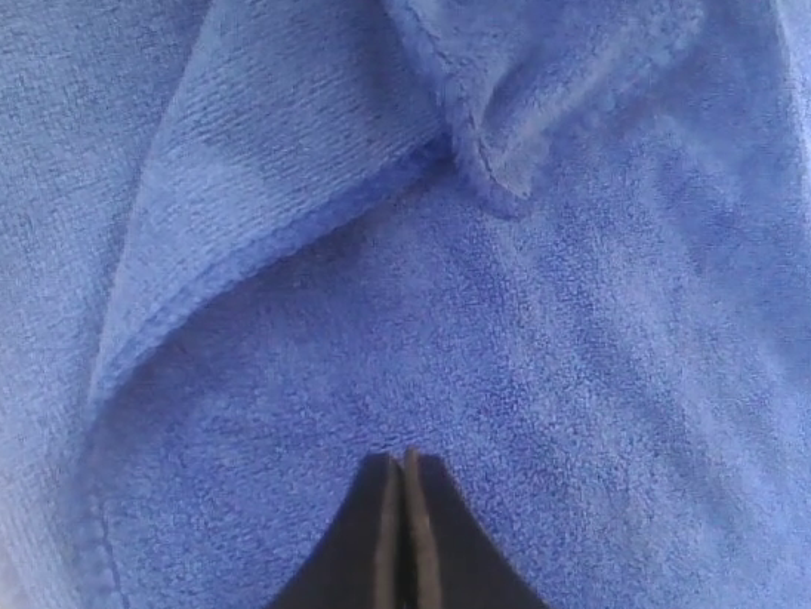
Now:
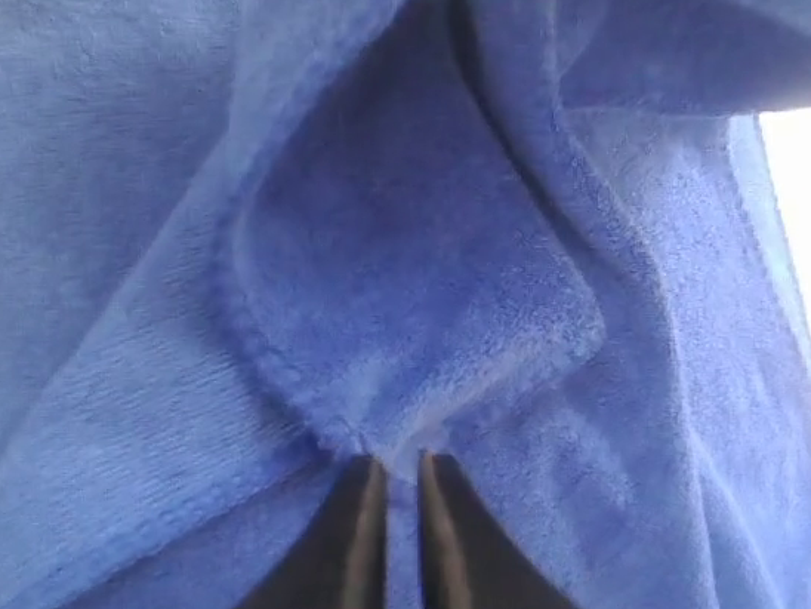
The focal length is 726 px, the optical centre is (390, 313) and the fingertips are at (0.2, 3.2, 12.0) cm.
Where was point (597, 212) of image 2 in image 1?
out of view
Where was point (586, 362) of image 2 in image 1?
[686, 58]
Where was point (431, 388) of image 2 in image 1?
[540, 91]
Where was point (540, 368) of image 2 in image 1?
[638, 65]
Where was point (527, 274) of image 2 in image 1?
out of view
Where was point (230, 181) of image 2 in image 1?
out of view
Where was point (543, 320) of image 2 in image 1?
[644, 12]
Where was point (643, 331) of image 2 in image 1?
[746, 19]
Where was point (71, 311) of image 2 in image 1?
[168, 47]
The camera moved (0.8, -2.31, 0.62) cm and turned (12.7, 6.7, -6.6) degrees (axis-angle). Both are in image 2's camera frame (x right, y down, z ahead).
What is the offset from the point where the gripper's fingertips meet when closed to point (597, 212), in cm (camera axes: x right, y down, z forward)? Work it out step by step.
In image 1: out of view, so can't triangulate
Depth by eye: about 19.1 cm
Right of the camera = (x - centre x) * depth / focal length = (597 - 390) * 19.1 / 726 = 5.4 cm
Down from the camera = (y - centre y) * depth / focal length = (212 - 313) * 19.1 / 726 = -2.7 cm
From the fingertips = (right, down, depth) - fingertips = (5.4, -2.7, 19.1) - (0.2, 3.2, 12.0) = (5.2, -5.9, 7.1) cm
Between the fingers? no
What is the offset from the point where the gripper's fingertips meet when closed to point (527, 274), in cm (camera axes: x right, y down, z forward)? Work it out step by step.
In image 1: out of view, so can't triangulate
Depth by eye: about 18.5 cm
Right of the camera = (x - centre x) * depth / focal length = (527 - 390) * 18.5 / 726 = 3.5 cm
Down from the camera = (y - centre y) * depth / focal length = (274 - 313) * 18.5 / 726 = -1.0 cm
From the fingertips = (right, down, depth) - fingertips = (3.5, -1.0, 18.5) - (0.2, 3.2, 12.0) = (3.3, -4.2, 6.5) cm
Between the fingers? no
